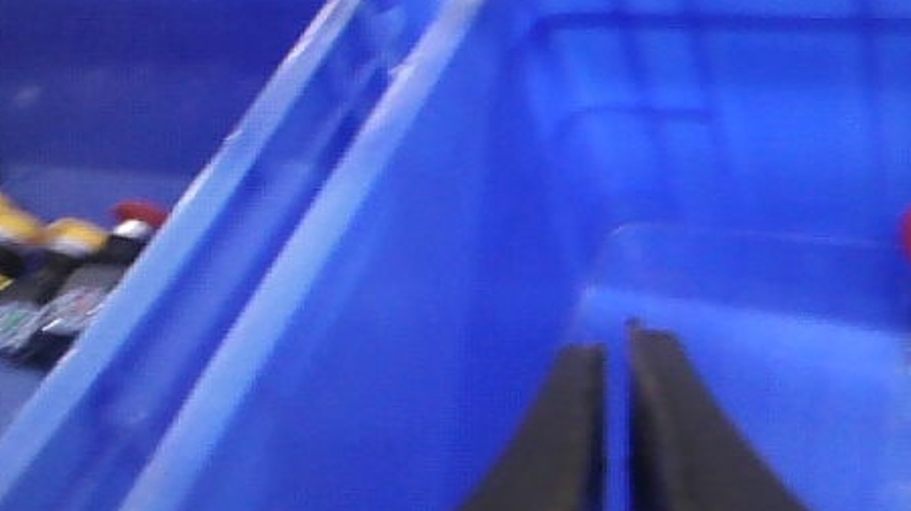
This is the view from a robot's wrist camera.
Need the left-right offset of the blue box located at column 203, row 74 wrt the fingertips. (Unit: inches)
left by 8.0
What lateral offset separates the blue crate located at column 686, row 134 from the gripper's fingertips, in inches?
right by 1.3
how far ahead along the gripper direction is the blue crate located at column 686, row 134
(Unit: inches)
11.9
